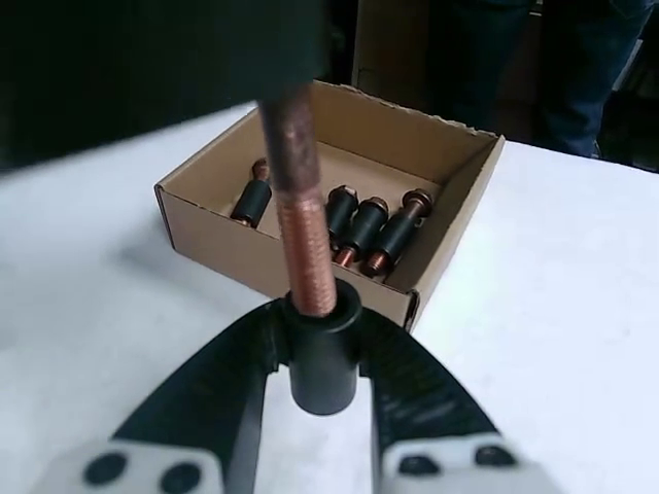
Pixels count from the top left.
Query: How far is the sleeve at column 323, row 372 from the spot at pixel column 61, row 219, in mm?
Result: 251 millimeters
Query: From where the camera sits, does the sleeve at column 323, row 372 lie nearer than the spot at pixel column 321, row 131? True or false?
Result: True
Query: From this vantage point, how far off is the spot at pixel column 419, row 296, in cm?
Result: 20.9 centimeters
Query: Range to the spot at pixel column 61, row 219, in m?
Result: 0.300 meters
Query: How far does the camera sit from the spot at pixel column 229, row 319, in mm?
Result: 255 millimeters
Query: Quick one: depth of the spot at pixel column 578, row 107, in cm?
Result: 81.3 centimeters
